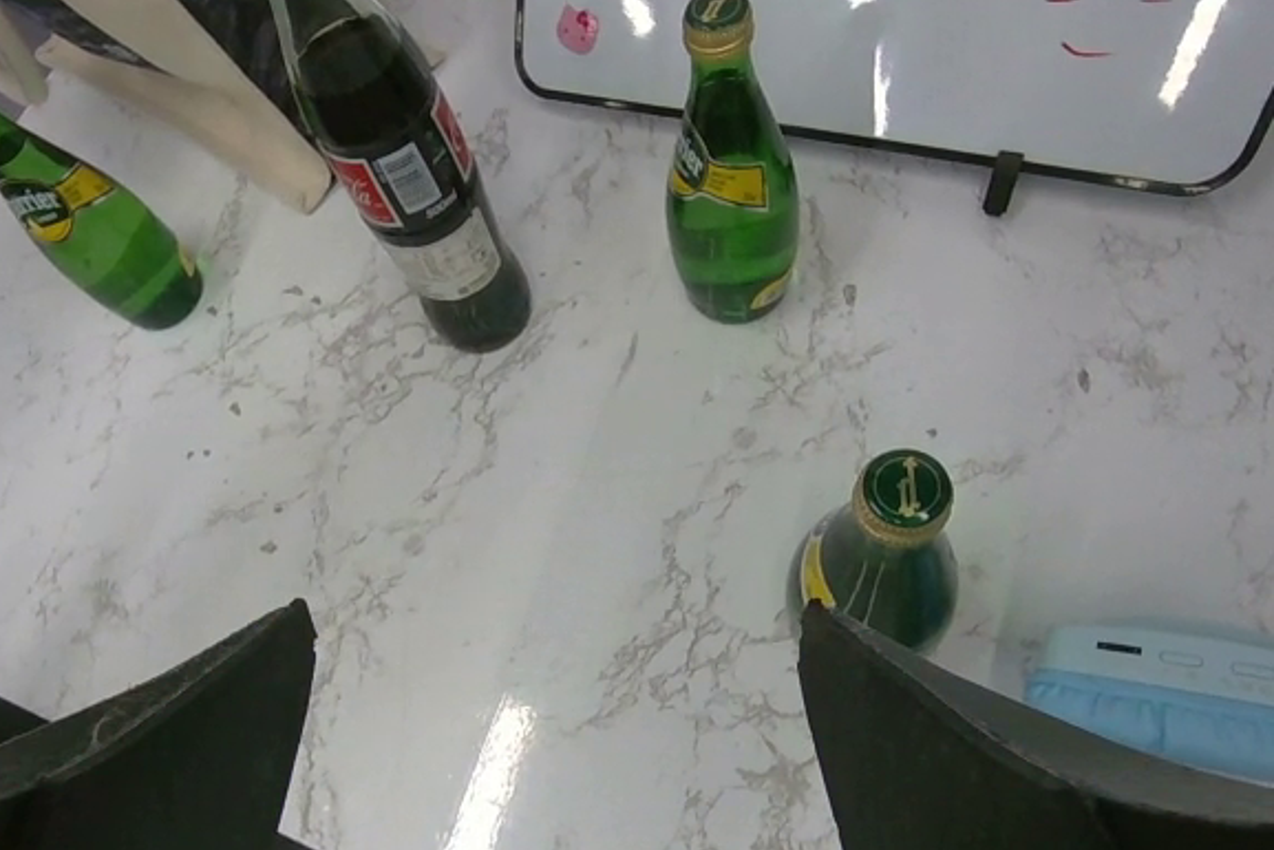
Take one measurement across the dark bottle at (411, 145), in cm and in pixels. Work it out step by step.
Actual size ≈ 5.9 cm
Opposite edges: (342, 182), (455, 123)
Apparent size = √((455 − 342)² + (182 − 123)²) = 127 px
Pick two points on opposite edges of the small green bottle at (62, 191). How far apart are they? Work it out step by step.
Actual size ≈ 5.0 cm
Opposite edges: (27, 227), (88, 166)
Apparent size = √((88 − 27)² + (227 − 166)²) = 86 px
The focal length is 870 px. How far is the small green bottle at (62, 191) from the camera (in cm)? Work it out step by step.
Distance from the camera = focal length × actual size / apparent size = 870 × 5.0 / 86 = 50.6 cm
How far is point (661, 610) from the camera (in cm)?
44.8
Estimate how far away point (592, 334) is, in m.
0.518
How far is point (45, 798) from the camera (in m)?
0.076
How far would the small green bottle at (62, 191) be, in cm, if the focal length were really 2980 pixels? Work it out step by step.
Distance from the camera = focal length × actual size / apparent size = 2980 × 5.0 / 86 = 173.3 cm
